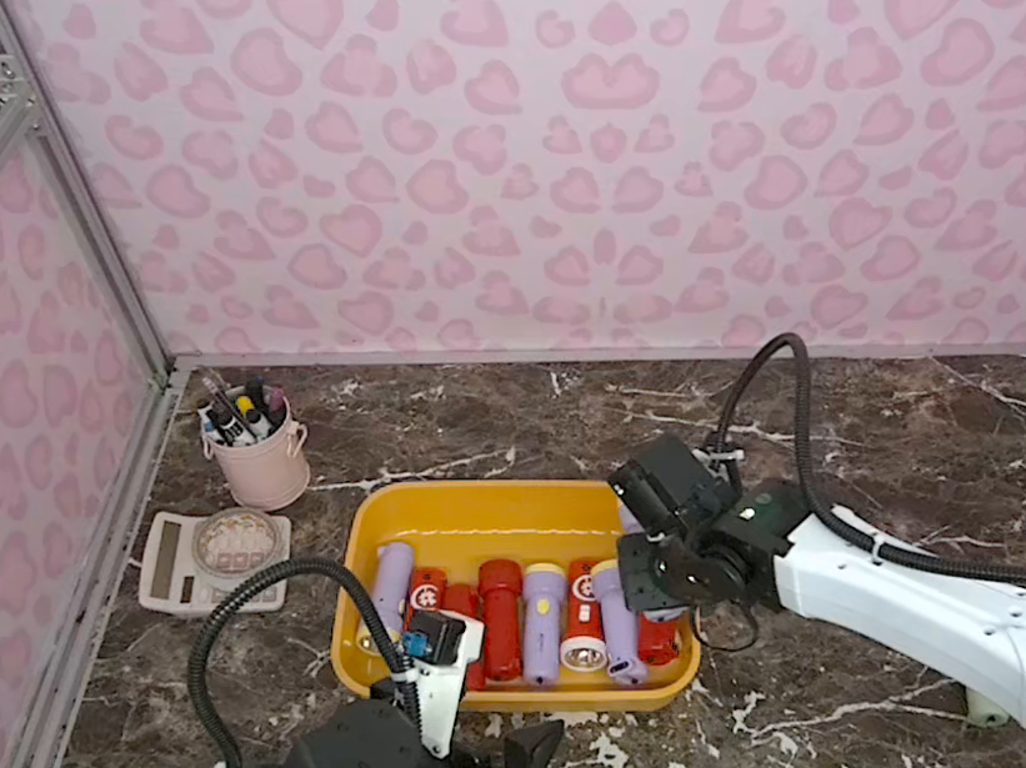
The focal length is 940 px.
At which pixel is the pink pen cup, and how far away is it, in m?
(266, 473), 1.055 m
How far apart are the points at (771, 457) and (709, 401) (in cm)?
11.2
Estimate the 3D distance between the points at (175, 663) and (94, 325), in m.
0.44
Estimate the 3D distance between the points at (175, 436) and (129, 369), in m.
0.14
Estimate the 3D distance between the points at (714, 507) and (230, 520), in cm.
59.3
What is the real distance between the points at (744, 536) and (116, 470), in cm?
88.9
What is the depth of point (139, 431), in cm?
122.4
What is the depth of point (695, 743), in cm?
90.2
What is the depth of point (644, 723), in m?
0.91
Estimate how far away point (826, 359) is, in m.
1.23
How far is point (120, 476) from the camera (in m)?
1.18
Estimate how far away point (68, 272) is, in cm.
106.6
